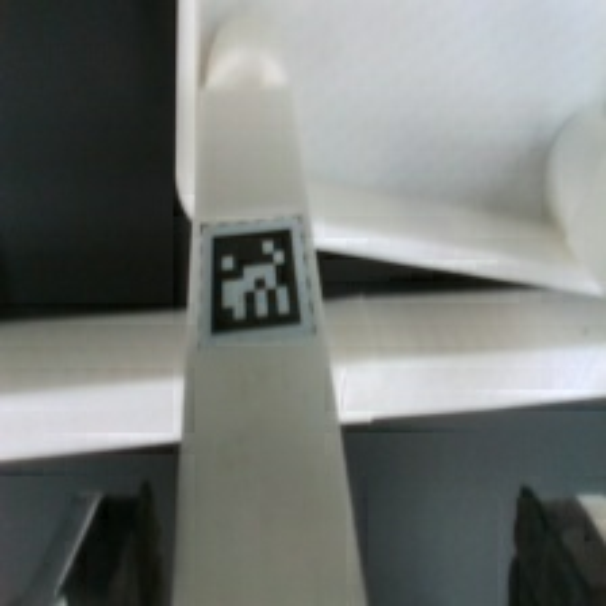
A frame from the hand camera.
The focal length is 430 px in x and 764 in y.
Is pixel x=220, y=31 further away from the camera than pixel x=136, y=290? Write 1 for yes and 0 for no. 0
What is the depth value of pixel x=244, y=317 in cm? Roughly is fine. 10
Is pixel x=358, y=171 located more distant from the camera compared to pixel x=374, y=569? Write 1 for yes and 0 for no. 0
What's the camera depth reading for pixel x=255, y=399 in cm? Roughly is fine. 9
camera to pixel x=201, y=142 distance pls
I need it in cm. Roughly is fine. 13
